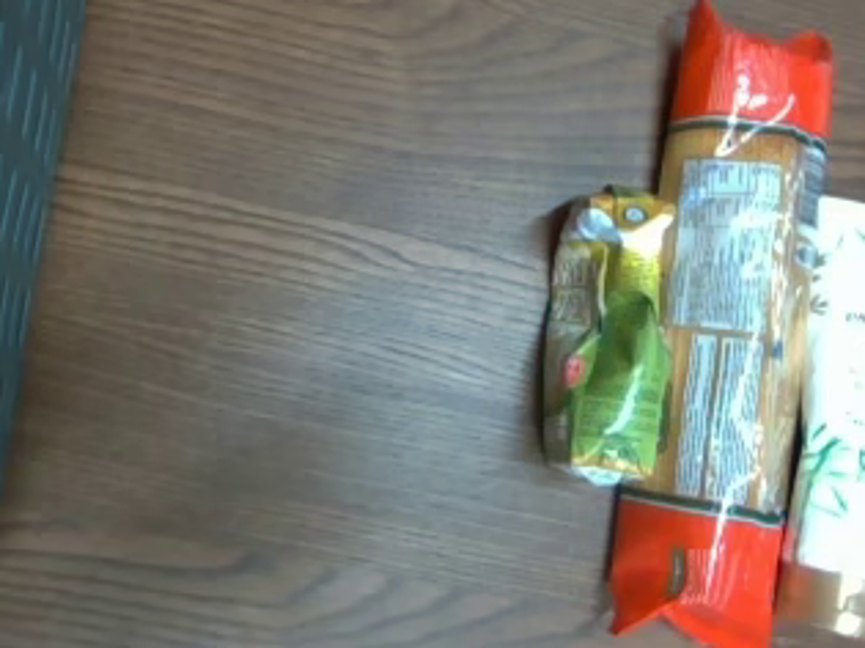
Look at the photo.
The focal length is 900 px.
- need width of the packet seen at (x=608, y=361)
(in metres) Leave out the unit.
= 0.051
- From the camera, how far is the packet seen at (x=608, y=361) (metres)? Leave out the unit.
= 0.389
- Please estimate the real-world length of the packet seen at (x=608, y=361), taking its longest visible dimension. (in metres) Leave out the unit.
= 0.130
